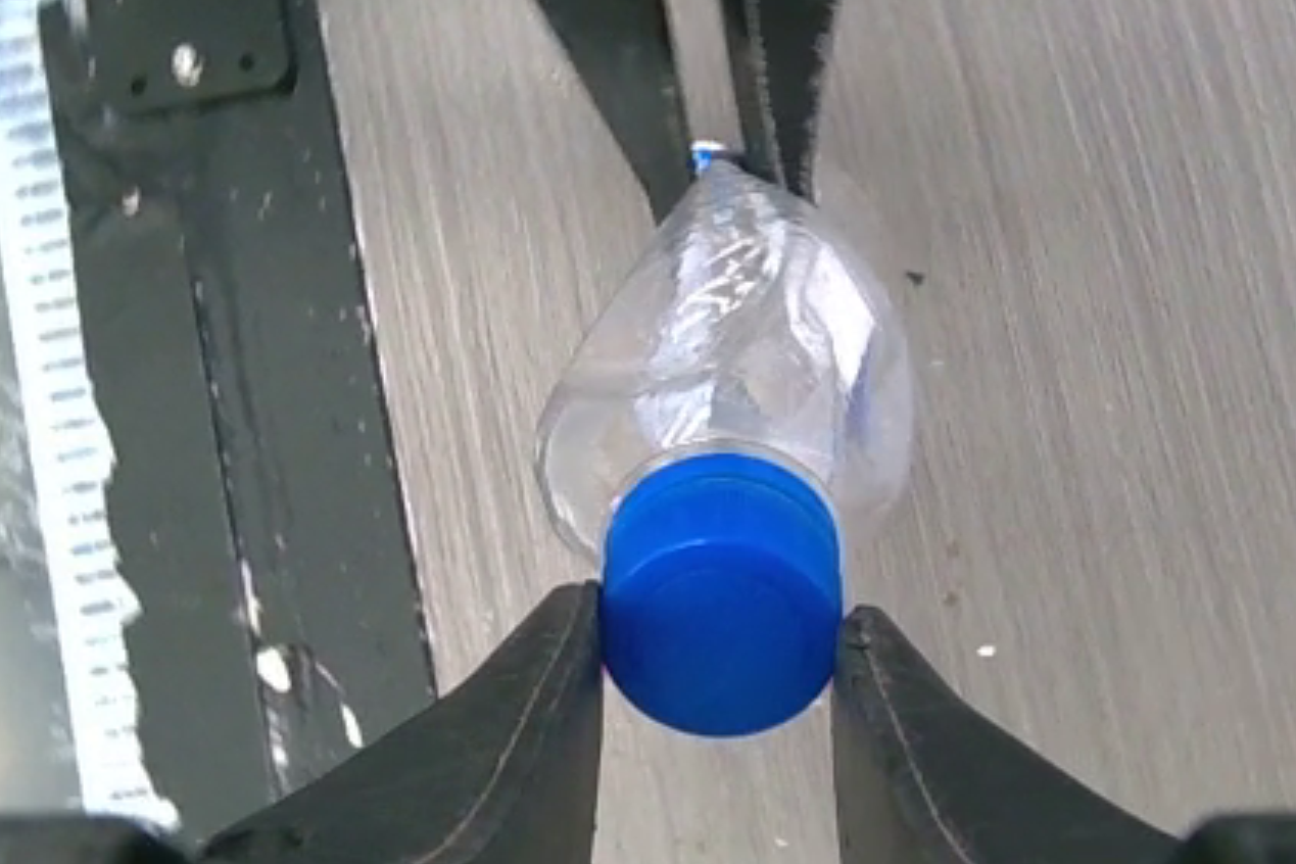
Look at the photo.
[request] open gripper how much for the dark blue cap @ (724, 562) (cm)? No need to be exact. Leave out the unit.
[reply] 3
